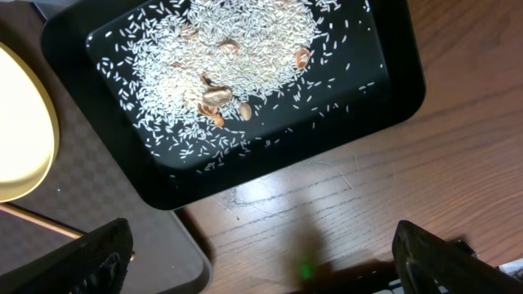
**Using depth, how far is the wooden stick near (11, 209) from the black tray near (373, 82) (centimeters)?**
42.2 cm

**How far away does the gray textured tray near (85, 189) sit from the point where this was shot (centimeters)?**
29.6 cm

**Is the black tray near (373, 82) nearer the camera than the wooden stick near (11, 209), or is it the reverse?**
the black tray

